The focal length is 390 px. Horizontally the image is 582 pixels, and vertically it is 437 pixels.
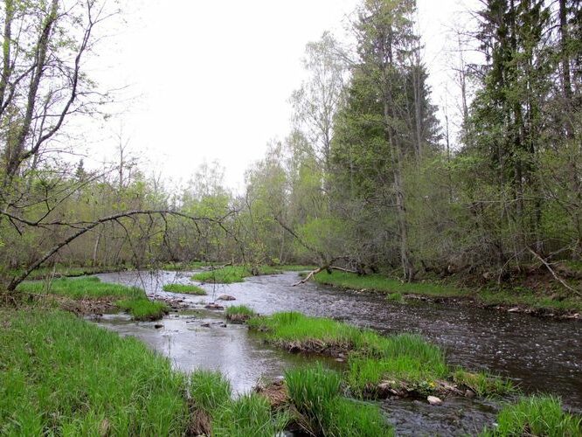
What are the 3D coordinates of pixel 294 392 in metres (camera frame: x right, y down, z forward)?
(0.06, 2.67, 6.02)

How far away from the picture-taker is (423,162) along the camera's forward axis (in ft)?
75.3

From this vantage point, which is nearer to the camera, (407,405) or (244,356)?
(407,405)

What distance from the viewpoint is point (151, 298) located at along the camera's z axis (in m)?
18.9

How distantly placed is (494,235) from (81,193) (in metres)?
17.8

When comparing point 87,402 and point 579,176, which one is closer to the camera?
point 87,402

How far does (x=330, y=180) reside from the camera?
3466 cm

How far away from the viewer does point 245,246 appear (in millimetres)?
10648

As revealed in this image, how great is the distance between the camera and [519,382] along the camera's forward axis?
7.82 meters

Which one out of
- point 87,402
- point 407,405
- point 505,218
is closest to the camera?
point 87,402

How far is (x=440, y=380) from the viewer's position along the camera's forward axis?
24.7 feet

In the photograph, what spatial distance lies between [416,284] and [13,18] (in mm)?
22033

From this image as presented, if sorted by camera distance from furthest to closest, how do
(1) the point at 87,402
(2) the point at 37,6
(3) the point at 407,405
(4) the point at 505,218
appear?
(4) the point at 505,218 → (2) the point at 37,6 → (3) the point at 407,405 → (1) the point at 87,402

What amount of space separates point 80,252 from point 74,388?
32.6 m

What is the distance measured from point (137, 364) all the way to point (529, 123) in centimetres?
1856

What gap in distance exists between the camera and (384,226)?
2650cm

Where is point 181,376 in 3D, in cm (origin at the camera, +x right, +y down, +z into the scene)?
(-182, 262, 653)

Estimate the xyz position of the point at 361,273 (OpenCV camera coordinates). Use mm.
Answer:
(5421, 4209, 30344)

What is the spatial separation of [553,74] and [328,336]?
1390 centimetres

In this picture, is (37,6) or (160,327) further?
(160,327)

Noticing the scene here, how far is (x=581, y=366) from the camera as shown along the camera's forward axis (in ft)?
28.7

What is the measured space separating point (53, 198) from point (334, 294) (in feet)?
54.5

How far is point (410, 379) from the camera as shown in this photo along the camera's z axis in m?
7.43
